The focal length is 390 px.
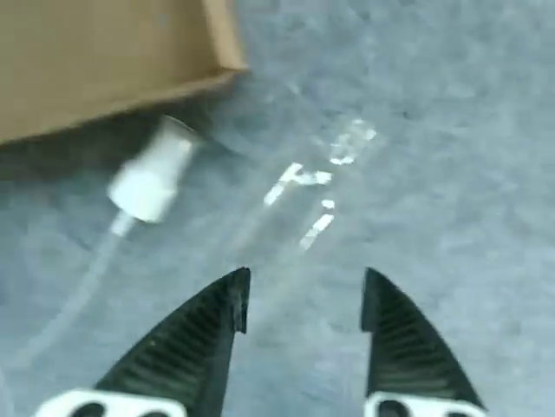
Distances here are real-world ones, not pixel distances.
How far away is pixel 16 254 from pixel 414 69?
0.208m

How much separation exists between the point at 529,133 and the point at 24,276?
24.9 cm

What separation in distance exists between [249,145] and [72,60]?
0.080 meters

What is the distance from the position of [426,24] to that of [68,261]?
0.643 ft

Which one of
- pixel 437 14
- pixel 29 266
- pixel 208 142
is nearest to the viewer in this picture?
pixel 437 14

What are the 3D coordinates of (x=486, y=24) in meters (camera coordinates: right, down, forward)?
(0.078, -0.071, 0.152)

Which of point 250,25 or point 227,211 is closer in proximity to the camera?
point 250,25

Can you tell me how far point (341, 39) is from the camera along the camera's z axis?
0.157 meters

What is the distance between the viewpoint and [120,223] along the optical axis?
0.189 m

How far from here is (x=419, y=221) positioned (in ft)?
0.593

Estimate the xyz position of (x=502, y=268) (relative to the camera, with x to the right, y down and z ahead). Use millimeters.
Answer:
(102, 28, 186)

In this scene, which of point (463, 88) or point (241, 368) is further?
point (241, 368)

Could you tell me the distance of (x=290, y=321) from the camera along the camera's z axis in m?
0.202

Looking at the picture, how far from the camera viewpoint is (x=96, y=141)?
17.6cm

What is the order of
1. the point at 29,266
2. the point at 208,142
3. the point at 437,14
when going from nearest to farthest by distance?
the point at 437,14, the point at 208,142, the point at 29,266

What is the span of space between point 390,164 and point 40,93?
0.155 metres

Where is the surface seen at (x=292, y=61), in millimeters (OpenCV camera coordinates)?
(2, -60, 161)

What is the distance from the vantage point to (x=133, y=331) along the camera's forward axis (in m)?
0.209

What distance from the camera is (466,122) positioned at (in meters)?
0.165

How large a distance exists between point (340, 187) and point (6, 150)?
154 mm

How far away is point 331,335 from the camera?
204 millimetres

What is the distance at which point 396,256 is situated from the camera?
187 mm

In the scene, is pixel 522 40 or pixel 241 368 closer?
pixel 522 40
